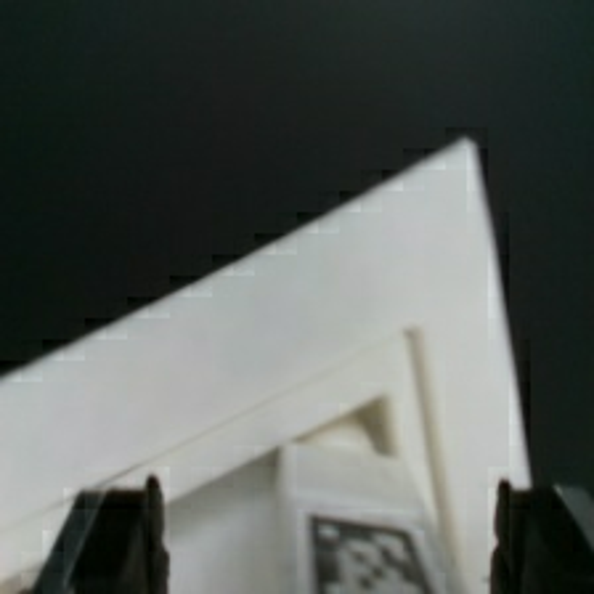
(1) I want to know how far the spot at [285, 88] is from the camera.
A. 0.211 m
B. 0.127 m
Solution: B.
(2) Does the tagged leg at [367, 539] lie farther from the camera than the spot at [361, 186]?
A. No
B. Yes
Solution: A.
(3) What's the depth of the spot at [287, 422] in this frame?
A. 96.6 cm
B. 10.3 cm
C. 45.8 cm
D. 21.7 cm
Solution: B.
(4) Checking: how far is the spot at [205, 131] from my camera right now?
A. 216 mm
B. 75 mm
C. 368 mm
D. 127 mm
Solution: D.
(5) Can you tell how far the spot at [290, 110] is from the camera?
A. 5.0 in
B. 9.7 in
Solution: A.
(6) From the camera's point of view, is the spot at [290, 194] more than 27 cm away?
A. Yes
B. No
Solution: B.
